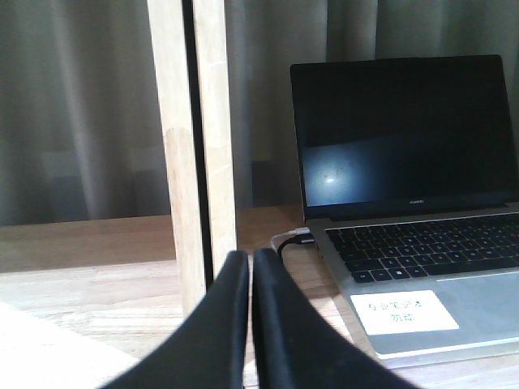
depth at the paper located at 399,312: 36cm
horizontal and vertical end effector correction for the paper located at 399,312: 14cm right and 17cm down
